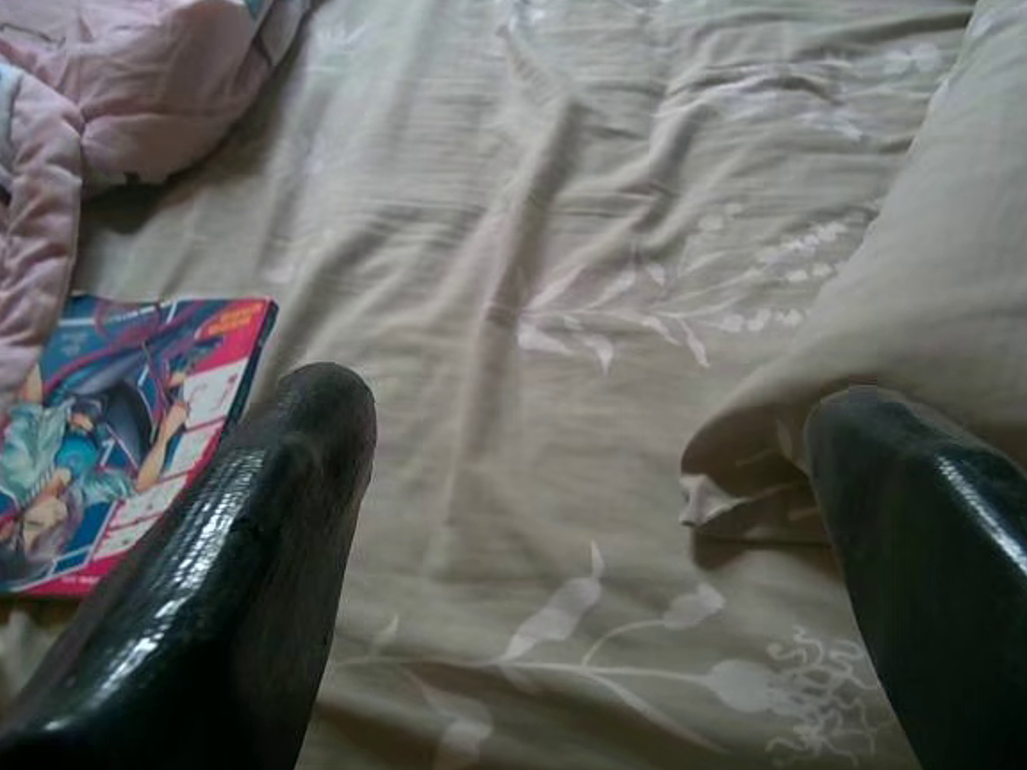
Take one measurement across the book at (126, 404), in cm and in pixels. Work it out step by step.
True size ~ 20.9 cm
Opposite edges: (18, 594), (186, 300)
Size in the image = sqrt((186 - 18)**2 + (594 - 300)**2) = 339 px
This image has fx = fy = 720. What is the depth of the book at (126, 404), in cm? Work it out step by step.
Depth = focal length * true size / size in the image = 720 * 20.9 / 339 = 44.4 cm
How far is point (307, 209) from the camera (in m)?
0.551
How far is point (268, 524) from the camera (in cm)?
6.4
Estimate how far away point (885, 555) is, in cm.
8.2
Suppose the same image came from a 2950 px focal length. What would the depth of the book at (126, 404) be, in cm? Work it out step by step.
Depth = focal length * true size / size in the image = 2950 * 20.9 / 339 = 181.9 cm
